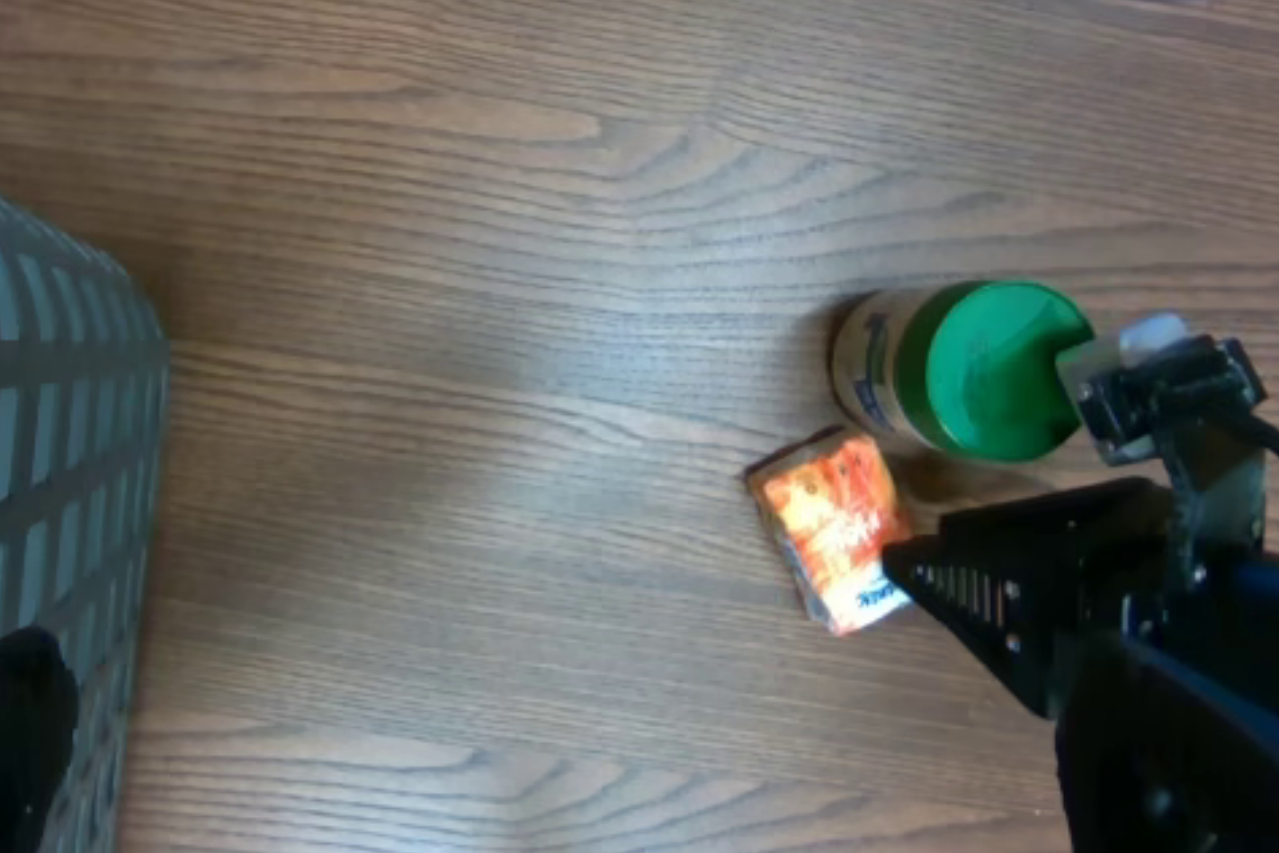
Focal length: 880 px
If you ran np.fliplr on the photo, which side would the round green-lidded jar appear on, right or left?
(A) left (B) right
(A) left
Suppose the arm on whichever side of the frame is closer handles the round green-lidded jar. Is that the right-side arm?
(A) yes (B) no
(A) yes
